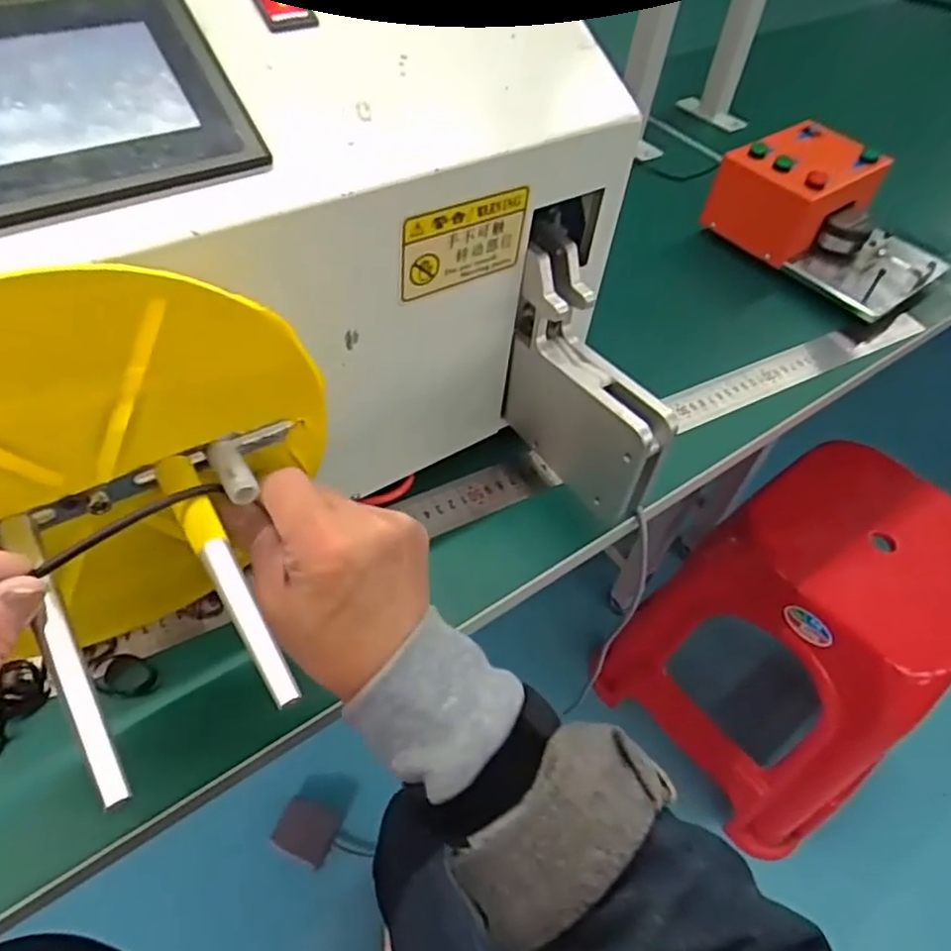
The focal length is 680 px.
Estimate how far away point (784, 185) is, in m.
0.671
